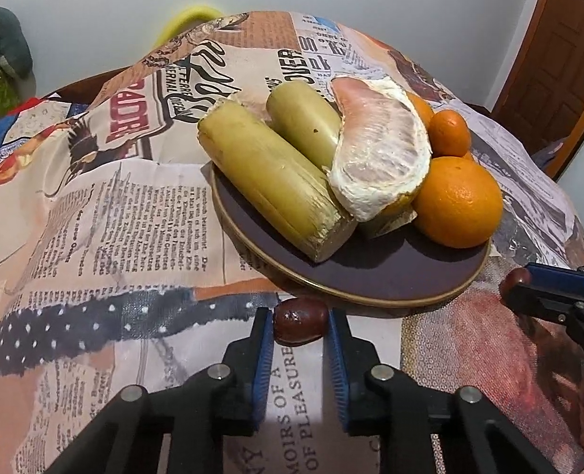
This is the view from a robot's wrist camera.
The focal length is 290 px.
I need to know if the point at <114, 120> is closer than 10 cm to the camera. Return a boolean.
False

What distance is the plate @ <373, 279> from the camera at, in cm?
14.3 cm

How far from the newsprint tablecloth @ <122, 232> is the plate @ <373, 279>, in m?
0.137 m

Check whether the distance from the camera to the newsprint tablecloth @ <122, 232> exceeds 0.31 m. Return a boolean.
False

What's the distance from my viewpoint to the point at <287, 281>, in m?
0.140 m

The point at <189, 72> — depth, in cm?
30.1 cm

